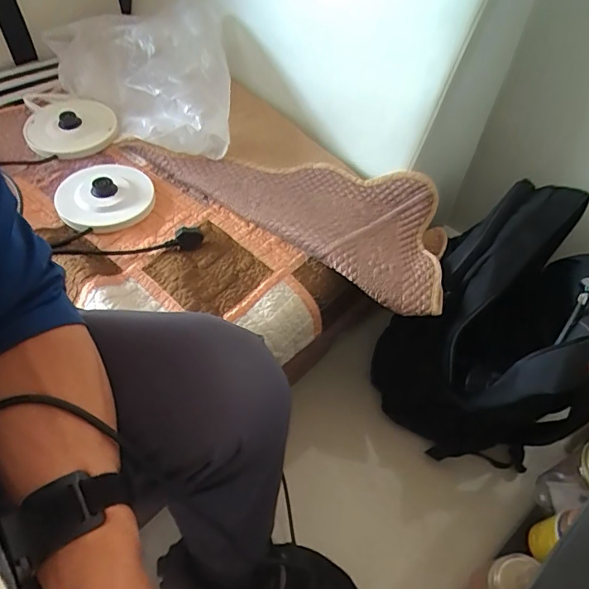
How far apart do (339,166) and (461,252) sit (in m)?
0.21

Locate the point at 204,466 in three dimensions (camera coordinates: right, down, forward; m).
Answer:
(-0.064, 0.122, 0.335)

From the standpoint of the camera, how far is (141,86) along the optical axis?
672 millimetres

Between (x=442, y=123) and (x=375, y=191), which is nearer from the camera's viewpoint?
(x=375, y=191)

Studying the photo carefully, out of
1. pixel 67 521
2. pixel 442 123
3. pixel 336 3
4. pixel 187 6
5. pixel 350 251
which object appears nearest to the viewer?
pixel 67 521

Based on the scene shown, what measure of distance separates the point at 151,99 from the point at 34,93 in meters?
0.23

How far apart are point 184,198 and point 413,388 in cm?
45.4

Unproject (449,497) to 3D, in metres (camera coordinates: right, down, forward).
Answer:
(0.333, 0.436, 1.011)

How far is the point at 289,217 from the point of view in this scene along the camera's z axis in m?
0.63

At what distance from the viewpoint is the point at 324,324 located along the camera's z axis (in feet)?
2.20

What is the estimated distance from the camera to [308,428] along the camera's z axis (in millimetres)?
1038

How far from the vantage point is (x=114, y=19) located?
0.71m

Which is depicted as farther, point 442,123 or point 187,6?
point 442,123

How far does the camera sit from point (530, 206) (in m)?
0.68

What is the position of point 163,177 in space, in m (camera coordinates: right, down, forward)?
(-0.192, -0.171, 0.687)

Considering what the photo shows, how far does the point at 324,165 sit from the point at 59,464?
52.0 centimetres

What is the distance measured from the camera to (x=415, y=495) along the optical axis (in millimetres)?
1038

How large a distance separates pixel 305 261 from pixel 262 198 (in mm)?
104

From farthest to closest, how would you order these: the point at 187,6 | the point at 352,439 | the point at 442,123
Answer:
the point at 352,439
the point at 442,123
the point at 187,6

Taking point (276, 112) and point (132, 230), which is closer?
point (132, 230)

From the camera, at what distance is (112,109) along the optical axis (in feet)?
2.33

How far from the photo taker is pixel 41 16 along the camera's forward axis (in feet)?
2.55

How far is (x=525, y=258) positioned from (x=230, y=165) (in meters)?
0.43
